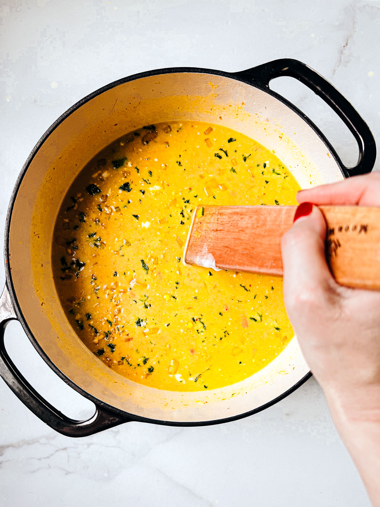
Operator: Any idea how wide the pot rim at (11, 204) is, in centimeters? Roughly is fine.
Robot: 26 cm
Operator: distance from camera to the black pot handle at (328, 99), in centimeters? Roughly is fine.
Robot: 35 cm
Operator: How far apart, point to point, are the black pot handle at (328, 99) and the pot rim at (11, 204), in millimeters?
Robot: 250 mm
